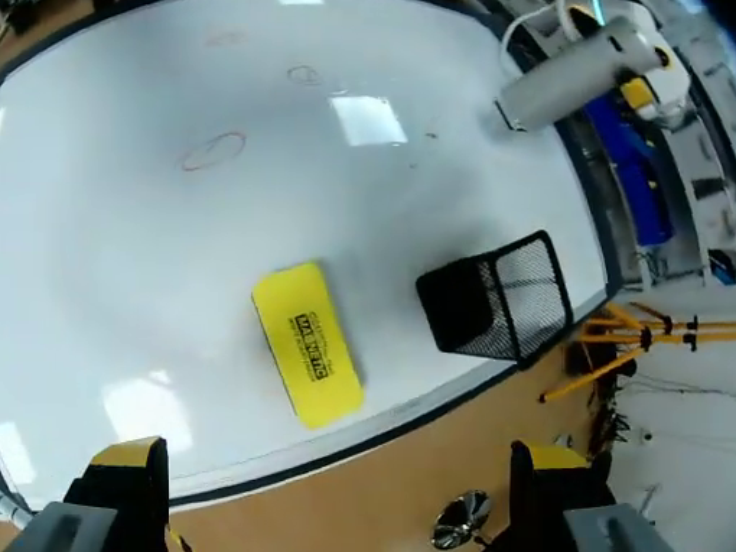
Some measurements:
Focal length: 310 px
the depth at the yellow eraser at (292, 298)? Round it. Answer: 20 centimetres.
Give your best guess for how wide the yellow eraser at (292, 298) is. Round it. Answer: 5 centimetres.
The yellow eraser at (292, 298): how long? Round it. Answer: 11 centimetres.
